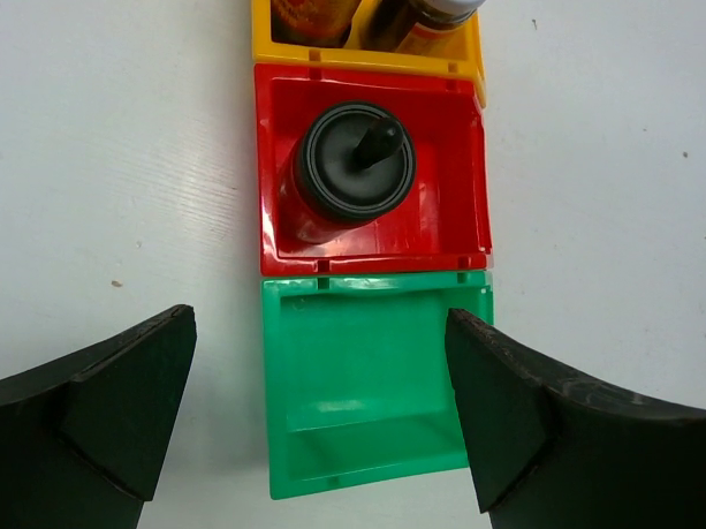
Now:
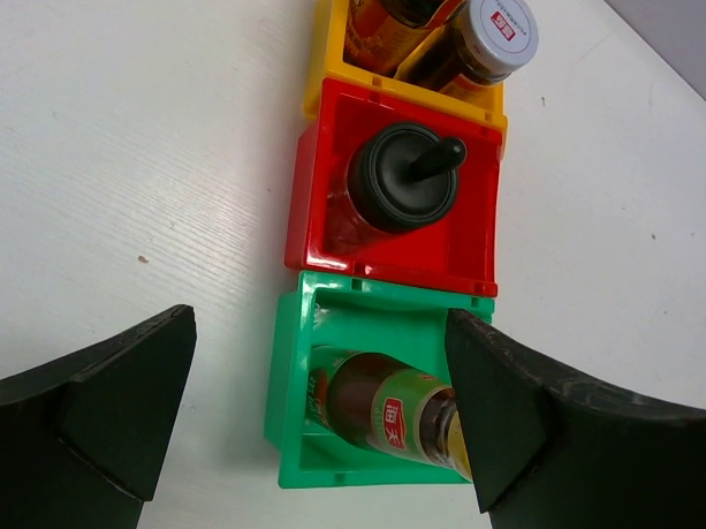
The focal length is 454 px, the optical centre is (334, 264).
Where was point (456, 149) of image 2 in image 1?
[390, 132]
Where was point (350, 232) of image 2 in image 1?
[310, 228]
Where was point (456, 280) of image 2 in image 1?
[437, 258]
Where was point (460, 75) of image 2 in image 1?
[416, 24]
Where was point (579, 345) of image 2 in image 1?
[604, 290]
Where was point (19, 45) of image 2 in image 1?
out of view
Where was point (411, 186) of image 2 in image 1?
[360, 173]
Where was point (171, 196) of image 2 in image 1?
[132, 215]
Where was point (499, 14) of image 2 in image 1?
out of view
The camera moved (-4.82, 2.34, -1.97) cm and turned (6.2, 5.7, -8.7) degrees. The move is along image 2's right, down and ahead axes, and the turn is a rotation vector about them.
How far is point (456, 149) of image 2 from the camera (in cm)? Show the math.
Same point in image 1: (390, 132)
Lens distortion: small
Without the rotation = (390, 132) rotated by (-6.2, -5.7, 8.7) degrees = (359, 191)
Disparity in x = 359 - 456 = -97 px
Pixels from centre = 359 - 334 = 25 px
Depth = (focal length · move right - pixels from centre · move ahead) / disparity = (454 · (-4.82) - 25 · (-1.97)) / (-97) = (-2188.28 - (-49.25)) / (-97) = -2139.03 / (-97) = 22.1 cm
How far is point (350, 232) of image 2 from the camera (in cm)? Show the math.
Same point in image 1: (310, 228)
Lens distortion: small
Without the rotation = (310, 228) rotated by (-6.2, -5.7, 8.7) degrees = (267, 270)
Disparity in x = 267 - 350 = -83 px
Pixels from centre = 267 - 334 = -67 px
Depth = (focal length · move right - pixels from centre · move ahead) / disparity = (454 · (-4.82) - (-67) · (-1.97)) / (-83) = (-2188.28 - 131.99) / (-83) = -2320.27 / (-83) = 28.0 cm
